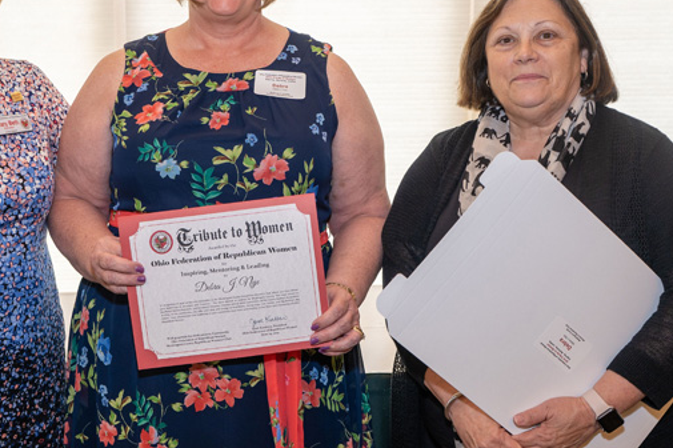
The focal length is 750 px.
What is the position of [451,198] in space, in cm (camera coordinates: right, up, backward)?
(24, 6, -163)

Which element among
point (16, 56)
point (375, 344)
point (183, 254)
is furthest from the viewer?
point (16, 56)

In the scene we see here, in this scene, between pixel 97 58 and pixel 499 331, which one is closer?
pixel 499 331

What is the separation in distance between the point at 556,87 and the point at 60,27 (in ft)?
9.13

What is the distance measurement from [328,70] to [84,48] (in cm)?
239

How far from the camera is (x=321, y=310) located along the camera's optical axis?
143 cm

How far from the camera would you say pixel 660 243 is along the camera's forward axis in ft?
4.88

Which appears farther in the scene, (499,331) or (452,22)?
(452,22)

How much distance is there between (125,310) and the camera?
5.19 feet

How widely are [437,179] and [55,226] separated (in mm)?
842

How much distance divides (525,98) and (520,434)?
640mm

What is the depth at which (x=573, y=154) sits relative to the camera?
153 centimetres

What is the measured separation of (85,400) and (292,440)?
0.46 m

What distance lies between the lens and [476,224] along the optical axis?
1.39 metres

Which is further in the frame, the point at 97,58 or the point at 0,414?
the point at 97,58

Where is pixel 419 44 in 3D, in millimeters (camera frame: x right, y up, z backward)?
(406, 893, -3768)

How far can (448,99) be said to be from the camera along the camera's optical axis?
12.7ft

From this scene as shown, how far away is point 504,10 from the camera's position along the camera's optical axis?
1579 millimetres

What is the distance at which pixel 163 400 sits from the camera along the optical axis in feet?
5.12

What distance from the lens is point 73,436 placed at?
1635 millimetres

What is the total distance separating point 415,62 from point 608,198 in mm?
2419

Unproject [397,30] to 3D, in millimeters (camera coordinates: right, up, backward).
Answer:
(300, 962, -3738)

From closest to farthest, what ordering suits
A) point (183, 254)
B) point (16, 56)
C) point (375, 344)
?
point (183, 254), point (375, 344), point (16, 56)
